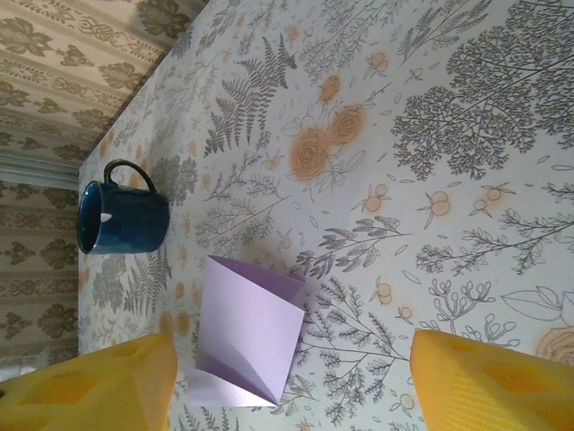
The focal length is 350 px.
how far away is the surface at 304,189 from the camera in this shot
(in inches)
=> 11.7 in.
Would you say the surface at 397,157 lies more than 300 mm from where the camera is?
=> no
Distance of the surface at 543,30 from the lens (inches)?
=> I'd estimate 7.4 in.
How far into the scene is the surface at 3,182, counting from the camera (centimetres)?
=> Close to 72.4 cm.
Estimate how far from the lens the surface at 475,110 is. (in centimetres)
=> It's roughly 20.7 cm from the lens.
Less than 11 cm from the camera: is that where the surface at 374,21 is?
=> no
